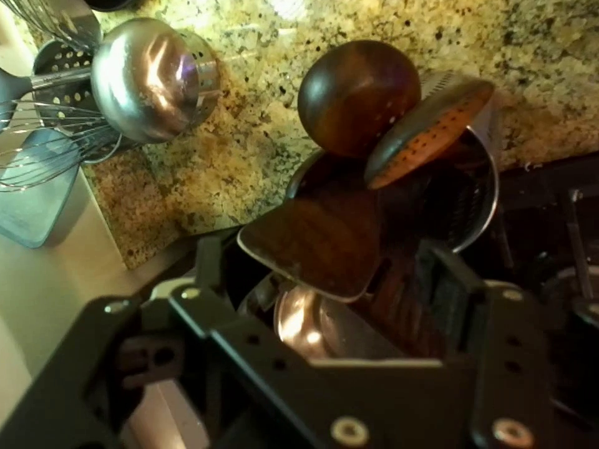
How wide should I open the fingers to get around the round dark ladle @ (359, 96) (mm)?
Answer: My estimate is 72 millimeters.
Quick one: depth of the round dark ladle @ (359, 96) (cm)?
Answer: I'd say 26.9 centimeters.
